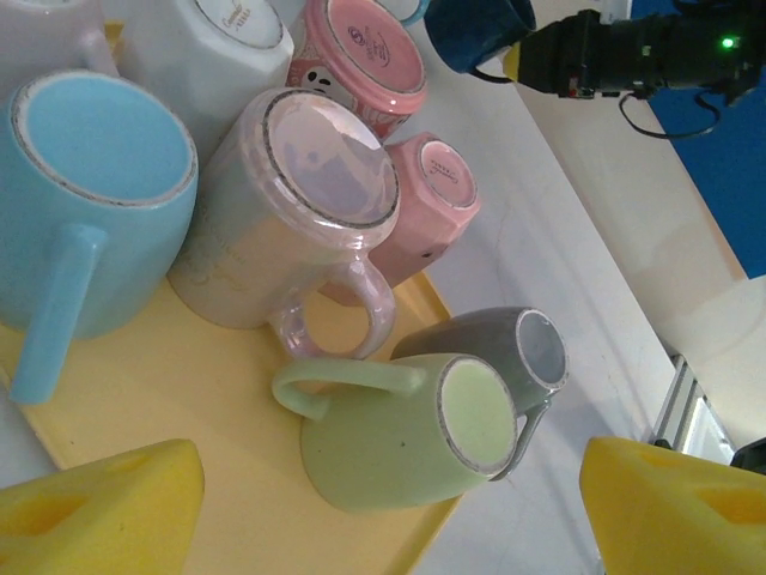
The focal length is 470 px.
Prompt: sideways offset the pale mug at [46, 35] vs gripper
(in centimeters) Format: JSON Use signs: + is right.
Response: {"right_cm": -12.7}

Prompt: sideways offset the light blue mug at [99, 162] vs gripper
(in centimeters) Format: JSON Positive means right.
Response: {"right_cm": -9.8}

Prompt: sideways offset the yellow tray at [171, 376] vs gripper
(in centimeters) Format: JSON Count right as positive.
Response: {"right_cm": -11.2}

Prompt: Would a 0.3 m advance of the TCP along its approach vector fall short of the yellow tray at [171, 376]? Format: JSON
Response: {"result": false}

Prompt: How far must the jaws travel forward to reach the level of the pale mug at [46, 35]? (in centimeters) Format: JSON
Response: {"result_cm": 12.5}

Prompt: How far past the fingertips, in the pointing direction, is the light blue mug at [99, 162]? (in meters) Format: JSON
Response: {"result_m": 0.090}

